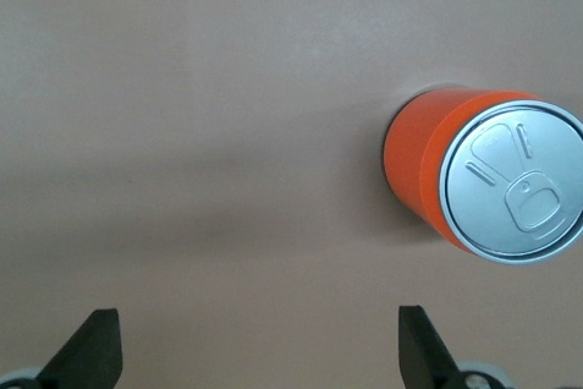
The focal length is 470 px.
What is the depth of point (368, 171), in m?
0.660
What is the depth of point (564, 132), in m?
0.453
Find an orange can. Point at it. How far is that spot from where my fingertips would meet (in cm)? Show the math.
Where the fingertips would meet: pixel (260, 313), depth: about 16.4 cm
Orange can: pixel (499, 169), depth: about 45.6 cm
Ahead = object depth - fingertip depth = 45.6 - 16.4 = 29.2 cm
Right of the fingertips: about 21.2 cm
Down from the fingertips: about -3.3 cm
Total distance = sqrt(ahead^2 + right^2 + down^2) = sqrt(29.2^2 + 21.2^2 + (-3.3)^2) = 36.2 cm
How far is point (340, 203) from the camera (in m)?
0.665
